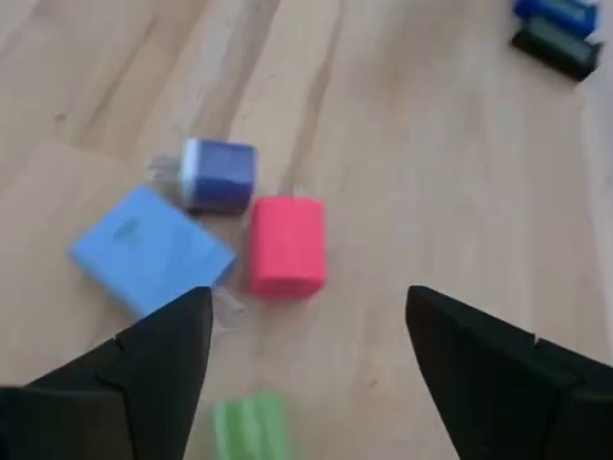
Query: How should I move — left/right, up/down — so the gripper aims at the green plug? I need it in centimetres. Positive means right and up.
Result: (-1.8, -6.3)
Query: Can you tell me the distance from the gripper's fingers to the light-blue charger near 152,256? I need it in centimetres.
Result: 8.6
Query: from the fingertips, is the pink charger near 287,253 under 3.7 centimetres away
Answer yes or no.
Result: no
